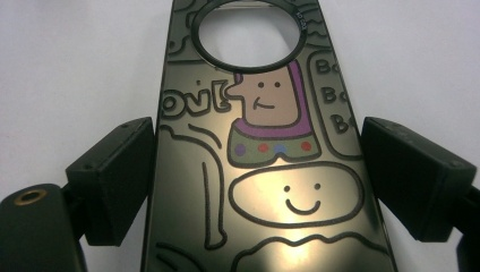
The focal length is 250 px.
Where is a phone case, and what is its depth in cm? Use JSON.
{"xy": [264, 205], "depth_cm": 7.2}
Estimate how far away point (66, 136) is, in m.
0.107
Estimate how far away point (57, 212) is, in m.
0.050
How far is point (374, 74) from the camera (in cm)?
12.1
